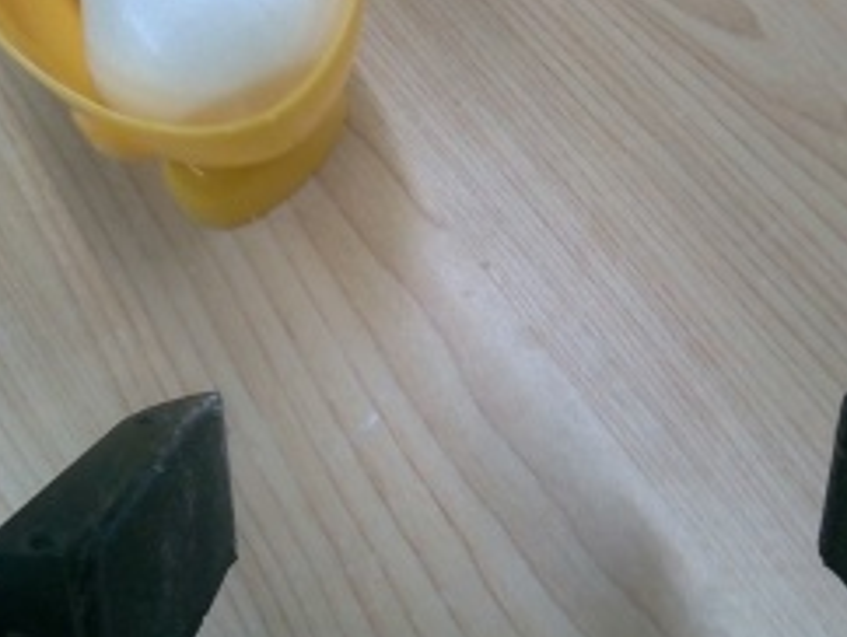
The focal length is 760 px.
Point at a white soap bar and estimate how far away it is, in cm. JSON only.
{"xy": [204, 40], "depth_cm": 13.3}
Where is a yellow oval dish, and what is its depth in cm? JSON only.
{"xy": [239, 162], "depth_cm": 14.6}
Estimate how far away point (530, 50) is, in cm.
19.1
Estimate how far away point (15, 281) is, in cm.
18.0
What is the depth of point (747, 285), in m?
0.170
